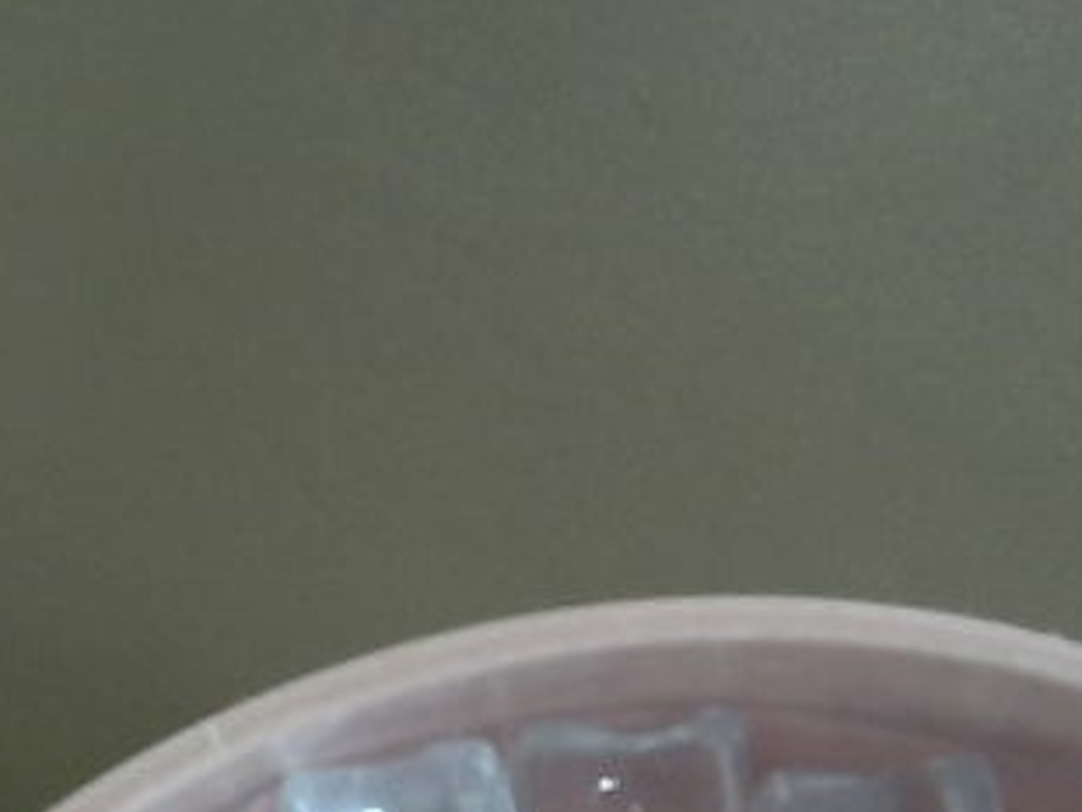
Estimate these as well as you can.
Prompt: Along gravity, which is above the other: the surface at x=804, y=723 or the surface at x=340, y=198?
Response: The surface at x=804, y=723

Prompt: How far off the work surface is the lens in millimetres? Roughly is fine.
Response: 230 millimetres

